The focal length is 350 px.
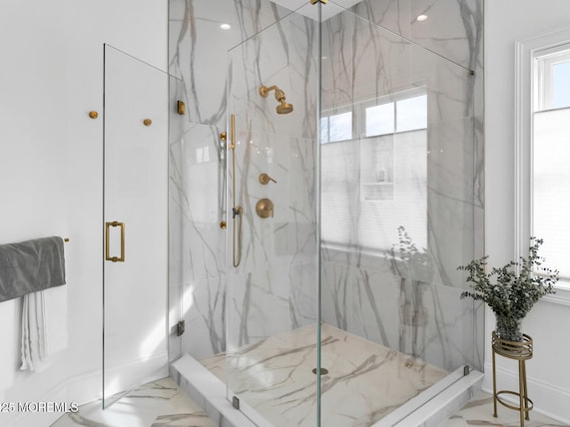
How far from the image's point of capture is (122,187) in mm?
1974

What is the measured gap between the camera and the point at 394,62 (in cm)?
177

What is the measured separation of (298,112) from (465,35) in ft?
4.80

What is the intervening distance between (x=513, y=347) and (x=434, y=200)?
853 mm

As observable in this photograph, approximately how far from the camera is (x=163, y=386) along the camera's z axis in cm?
229

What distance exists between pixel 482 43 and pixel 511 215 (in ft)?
3.58

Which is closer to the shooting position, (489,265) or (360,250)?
(360,250)

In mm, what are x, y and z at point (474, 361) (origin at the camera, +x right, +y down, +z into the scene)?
(1221, 953, 2238)

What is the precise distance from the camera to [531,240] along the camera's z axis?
1.97 metres

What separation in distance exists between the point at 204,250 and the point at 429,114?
67.6 inches

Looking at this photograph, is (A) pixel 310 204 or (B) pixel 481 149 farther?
(B) pixel 481 149

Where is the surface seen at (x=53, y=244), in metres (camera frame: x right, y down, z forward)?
(-1.19, 0.16, 1.87)

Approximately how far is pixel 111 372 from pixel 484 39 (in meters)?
3.02

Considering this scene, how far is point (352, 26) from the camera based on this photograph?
1675mm

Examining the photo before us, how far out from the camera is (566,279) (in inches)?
74.2

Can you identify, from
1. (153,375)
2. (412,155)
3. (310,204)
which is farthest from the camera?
(153,375)

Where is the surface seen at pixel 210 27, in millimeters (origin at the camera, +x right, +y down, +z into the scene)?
(-537, -1343, 2574)

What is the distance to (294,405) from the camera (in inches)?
61.0

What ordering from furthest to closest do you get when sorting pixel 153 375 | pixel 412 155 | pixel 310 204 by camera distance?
pixel 153 375 → pixel 412 155 → pixel 310 204

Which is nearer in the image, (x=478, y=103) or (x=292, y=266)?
(x=292, y=266)

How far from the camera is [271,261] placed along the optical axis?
1.71m

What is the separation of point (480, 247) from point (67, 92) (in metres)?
2.61

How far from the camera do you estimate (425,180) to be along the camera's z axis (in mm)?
1947
